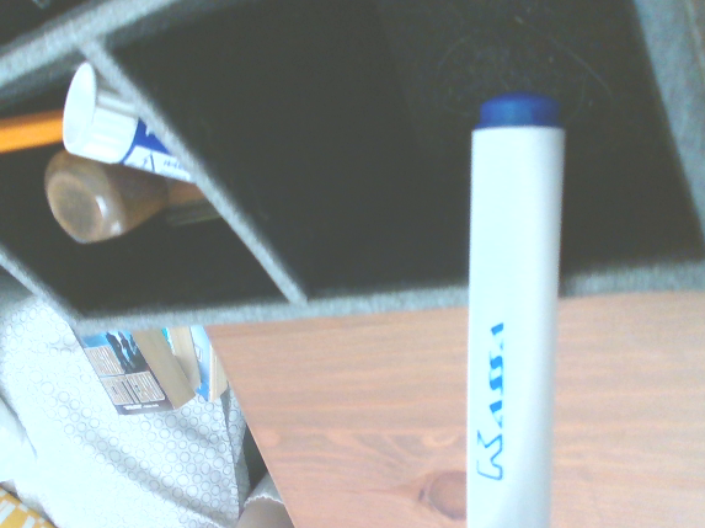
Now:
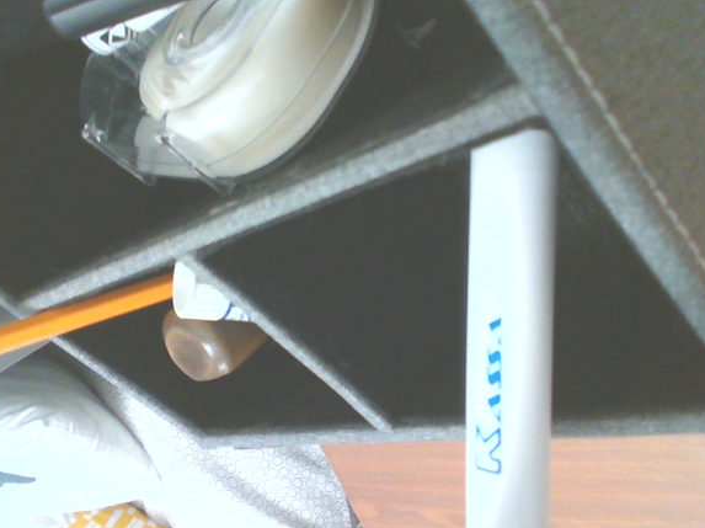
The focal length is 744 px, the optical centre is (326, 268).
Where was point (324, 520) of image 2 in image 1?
[210, 496]
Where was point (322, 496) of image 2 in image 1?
[210, 472]
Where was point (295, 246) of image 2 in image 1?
[214, 63]
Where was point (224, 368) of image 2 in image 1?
[117, 229]
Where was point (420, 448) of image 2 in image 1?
[330, 360]
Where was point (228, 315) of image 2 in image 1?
[129, 157]
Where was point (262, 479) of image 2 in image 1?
[147, 453]
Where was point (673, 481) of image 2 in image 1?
[598, 377]
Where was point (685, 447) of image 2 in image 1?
[614, 337]
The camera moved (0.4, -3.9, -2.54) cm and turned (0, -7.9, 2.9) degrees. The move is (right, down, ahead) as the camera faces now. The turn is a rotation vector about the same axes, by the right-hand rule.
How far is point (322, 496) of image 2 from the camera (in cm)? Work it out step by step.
Same point in image 1: (210, 472)
Lens distortion: small
With the camera's turn undone = (210, 472) rotated by (0, 7.9, -2.9) degrees = (324, 473)
Parallax in y = 473 − 496 = -23 px
Pixels from centre = 473 − 268 = 205 px
Depth = (focal length × move down − pixels from centre × move ahead) / parallax = (744 × (-3.9) − 205 × (-2.54)) / (-23) = (-2901.6 − (-520.7)) / (-23) = -2380.9 / (-23) = 103.5 cm
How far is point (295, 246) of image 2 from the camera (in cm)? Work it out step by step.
Same point in image 1: (214, 63)
Lens distortion: small
With the camera's turn undone = (214, 63) rotated by (0, 7.9, -2.9) degrees = (307, 69)
Parallax in y = 69 − 246 = -177 px
Pixels from centre = 69 − 268 = -199 px
Depth = (focal length × move down − pixels from centre × move ahead) / parallax = (744 × (-3.9) − (-199) × (-2.54)) / (-177) = (-2901.6 − 505.46) / (-177) = -3407.06 / (-177) = 19.2 cm
